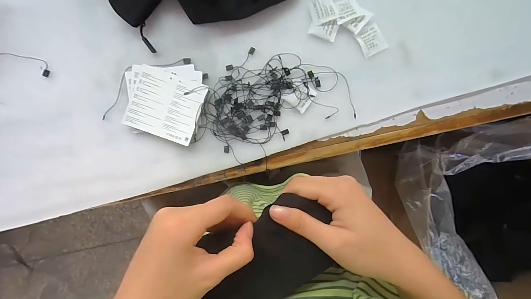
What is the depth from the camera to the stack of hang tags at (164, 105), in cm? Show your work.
Edge pixels: (127, 91), (208, 91)
Actual size across the line of sight: about 11.6 cm
Apparent size = 208 - 127 = 81 px
Focal length: about 250 px
Distance = focal length * actual size / apparent size = 250 * 11.6 / 81 = 35.8 cm
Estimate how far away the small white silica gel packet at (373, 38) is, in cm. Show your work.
Edge pixels: (365, 25), (379, 52)
Actual size across the line of sight: about 4.4 cm
Apparent size = sqrt((379 - 365)^2 + (52 - 25)^2) = 30 px
Distance = focal length * actual size / apparent size = 250 * 4.4 / 30 = 36.7 cm
